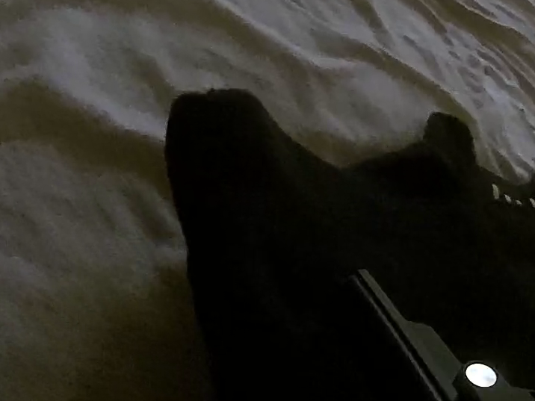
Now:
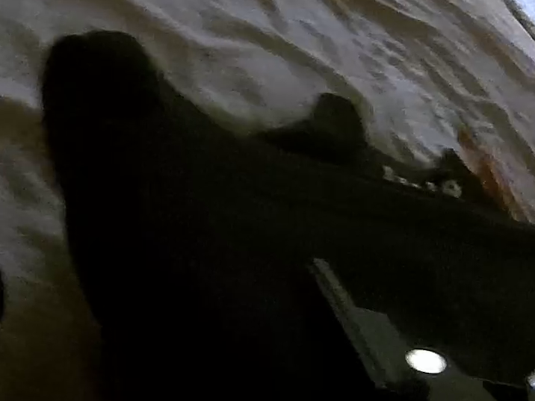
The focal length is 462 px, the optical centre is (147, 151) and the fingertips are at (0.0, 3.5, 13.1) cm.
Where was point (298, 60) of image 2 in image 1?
[406, 77]
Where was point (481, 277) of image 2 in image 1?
out of view
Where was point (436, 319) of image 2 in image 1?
[528, 339]
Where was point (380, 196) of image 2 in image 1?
[492, 219]
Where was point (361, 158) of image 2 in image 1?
[470, 179]
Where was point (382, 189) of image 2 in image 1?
[493, 211]
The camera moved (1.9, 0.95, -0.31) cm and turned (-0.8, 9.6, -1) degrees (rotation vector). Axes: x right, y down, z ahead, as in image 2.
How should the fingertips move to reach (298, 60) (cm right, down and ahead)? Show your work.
In image 1: (406, 77)
Lens distortion: too large to triangulate
Depth ~ 24.9 cm
Right of the camera ~ 8.6 cm
Down from the camera ~ -5.2 cm
From the fingertips = (right, down, depth) - fingertips = (8.6, -5.2, 24.9) - (0.0, 3.5, 13.1) = (8.6, -8.7, 11.8) cm
Between the fingers? no
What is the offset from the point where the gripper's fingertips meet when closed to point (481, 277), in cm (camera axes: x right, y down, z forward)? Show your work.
In image 1: out of view, so can't triangulate
Depth ~ 19.4 cm
Right of the camera ~ 18.0 cm
Down from the camera ~ 6.8 cm
From the fingertips = (right, down, depth) - fingertips = (18.0, 6.8, 19.4) - (0.0, 3.5, 13.1) = (18.0, 3.3, 6.3) cm
Between the fingers? no
